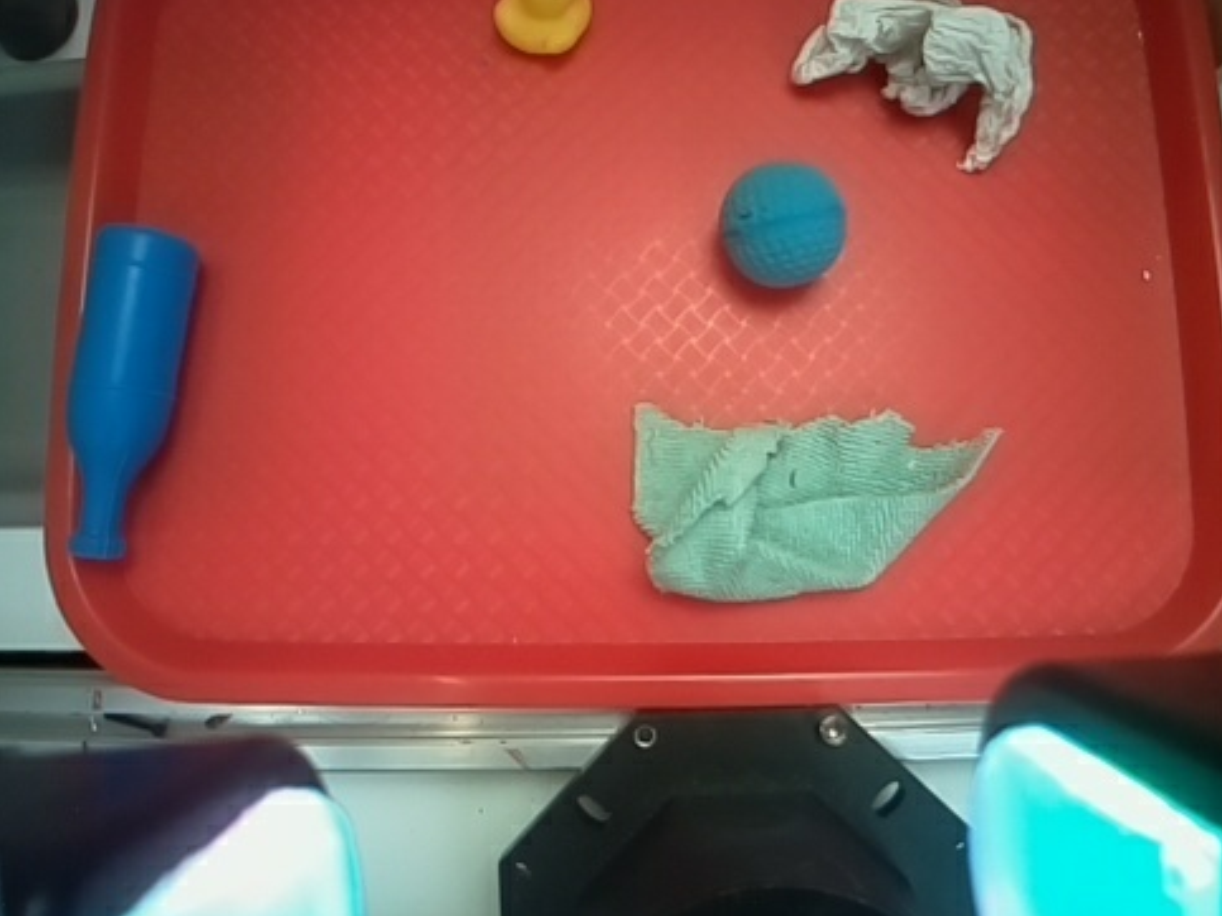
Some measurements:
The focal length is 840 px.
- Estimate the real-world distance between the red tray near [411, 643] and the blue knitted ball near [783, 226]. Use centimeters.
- 18.9 cm
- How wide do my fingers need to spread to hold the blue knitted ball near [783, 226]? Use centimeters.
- 4.1 cm
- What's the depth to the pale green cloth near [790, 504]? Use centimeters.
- 27.8 cm
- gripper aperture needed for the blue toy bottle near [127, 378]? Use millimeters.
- 32 mm
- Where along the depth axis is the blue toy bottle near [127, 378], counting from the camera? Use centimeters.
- 26.8 cm
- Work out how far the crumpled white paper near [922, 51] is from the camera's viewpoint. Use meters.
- 0.289 m
